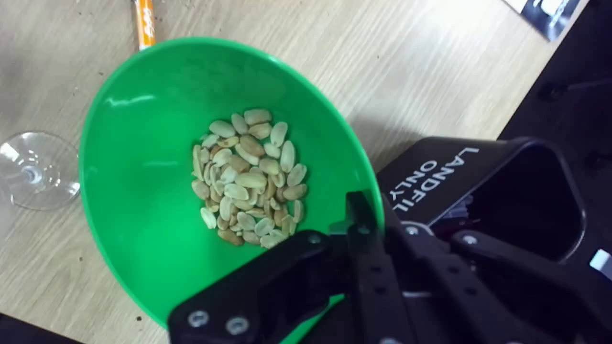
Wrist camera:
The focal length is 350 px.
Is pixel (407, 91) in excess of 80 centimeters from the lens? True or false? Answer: false
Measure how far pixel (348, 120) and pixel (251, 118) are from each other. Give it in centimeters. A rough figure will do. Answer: about 22 centimeters
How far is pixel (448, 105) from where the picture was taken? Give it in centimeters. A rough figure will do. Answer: about 45 centimeters
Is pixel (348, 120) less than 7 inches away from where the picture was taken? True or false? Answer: false
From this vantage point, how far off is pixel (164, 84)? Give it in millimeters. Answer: about 176 millimeters
